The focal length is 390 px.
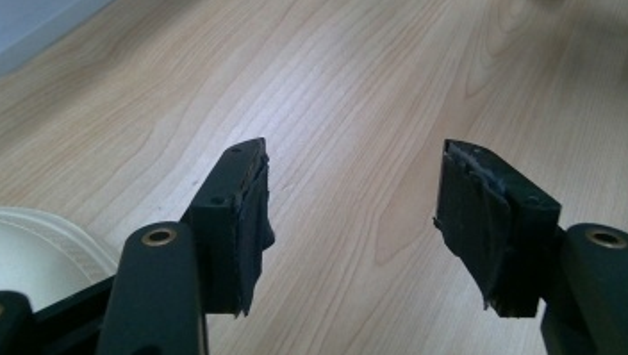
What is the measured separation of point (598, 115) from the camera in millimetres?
264

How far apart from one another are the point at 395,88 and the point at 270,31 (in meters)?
0.08

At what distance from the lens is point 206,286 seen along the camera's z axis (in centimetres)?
7.8

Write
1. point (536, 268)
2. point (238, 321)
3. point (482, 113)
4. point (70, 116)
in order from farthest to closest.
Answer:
point (482, 113) > point (70, 116) > point (238, 321) > point (536, 268)

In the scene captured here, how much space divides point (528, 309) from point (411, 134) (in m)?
0.15

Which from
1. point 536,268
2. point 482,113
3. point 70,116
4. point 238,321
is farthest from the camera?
point 482,113

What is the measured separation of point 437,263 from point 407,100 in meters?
0.10

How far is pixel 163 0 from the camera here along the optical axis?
22.7 cm

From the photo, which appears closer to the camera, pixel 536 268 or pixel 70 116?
pixel 536 268

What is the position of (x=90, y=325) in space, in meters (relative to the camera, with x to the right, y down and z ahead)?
(-0.038, 0.025, 0.067)

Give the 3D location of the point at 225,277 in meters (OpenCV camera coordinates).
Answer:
(-0.018, 0.020, 0.079)

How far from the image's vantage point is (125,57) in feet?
0.68

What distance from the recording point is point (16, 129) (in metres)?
0.18

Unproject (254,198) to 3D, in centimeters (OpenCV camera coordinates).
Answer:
(-1.4, 0.5, 9.0)

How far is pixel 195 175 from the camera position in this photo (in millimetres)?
189

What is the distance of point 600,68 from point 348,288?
10.25 inches

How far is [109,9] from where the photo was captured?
21.7 cm

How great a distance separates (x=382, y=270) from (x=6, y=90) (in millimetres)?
203

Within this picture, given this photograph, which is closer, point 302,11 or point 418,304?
point 418,304

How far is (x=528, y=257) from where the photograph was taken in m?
0.07

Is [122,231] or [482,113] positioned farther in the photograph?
[482,113]

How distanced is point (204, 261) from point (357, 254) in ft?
0.40

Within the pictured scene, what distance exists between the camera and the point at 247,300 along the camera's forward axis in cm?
8.6
